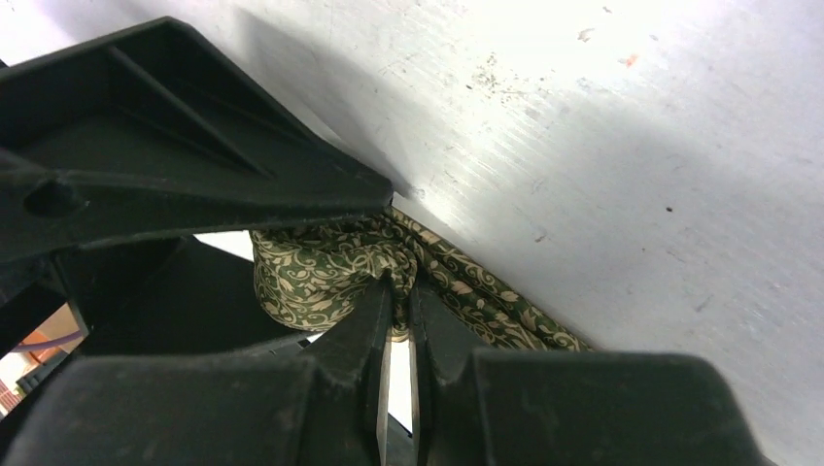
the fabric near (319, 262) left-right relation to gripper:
left
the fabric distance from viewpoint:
13.6 centimetres
